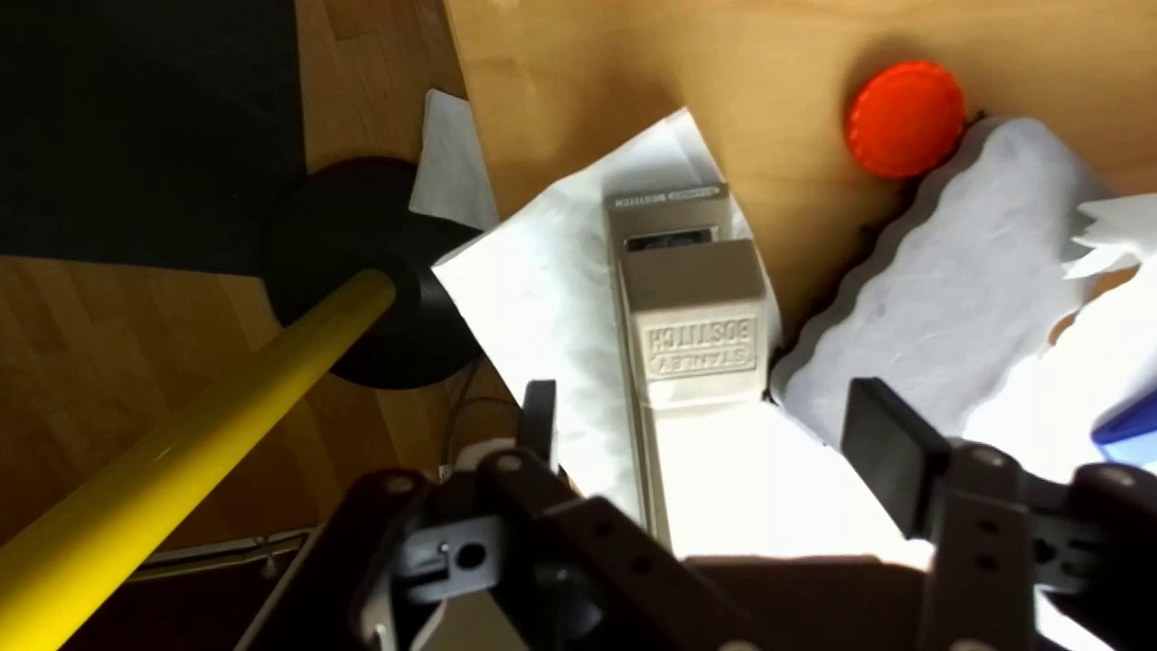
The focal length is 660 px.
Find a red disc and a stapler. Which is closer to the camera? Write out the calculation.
Red disc: at (907, 119), depth ~ 18.5 cm
Stapler: at (696, 335), depth ~ 15.4 cm
Depths: 15.4 < 18.5
Closer: stapler
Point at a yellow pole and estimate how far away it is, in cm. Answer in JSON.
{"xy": [200, 451], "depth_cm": 50.4}
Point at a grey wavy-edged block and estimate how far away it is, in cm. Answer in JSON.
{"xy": [941, 271], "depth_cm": 18.3}
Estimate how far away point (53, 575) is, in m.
0.37
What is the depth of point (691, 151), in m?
0.19
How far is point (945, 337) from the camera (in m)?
0.19
